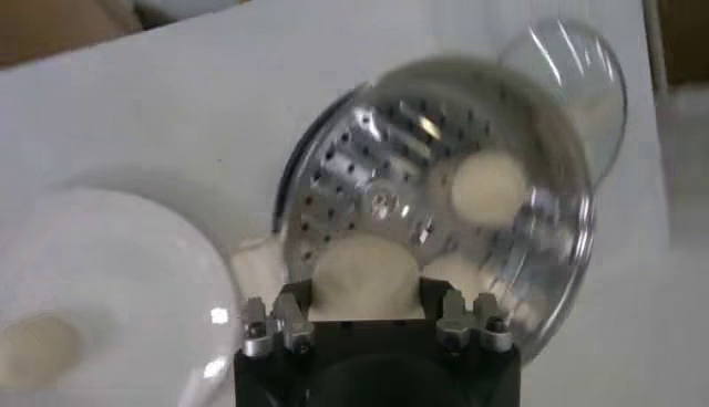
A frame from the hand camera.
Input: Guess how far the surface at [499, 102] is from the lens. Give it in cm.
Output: 35.8 cm
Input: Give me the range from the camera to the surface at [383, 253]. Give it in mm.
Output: 243 mm
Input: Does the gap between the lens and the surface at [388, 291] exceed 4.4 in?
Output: yep
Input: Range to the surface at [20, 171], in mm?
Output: 397 mm
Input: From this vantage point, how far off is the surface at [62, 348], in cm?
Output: 43.1 cm
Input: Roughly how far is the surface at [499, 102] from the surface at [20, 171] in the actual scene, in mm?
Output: 515 mm
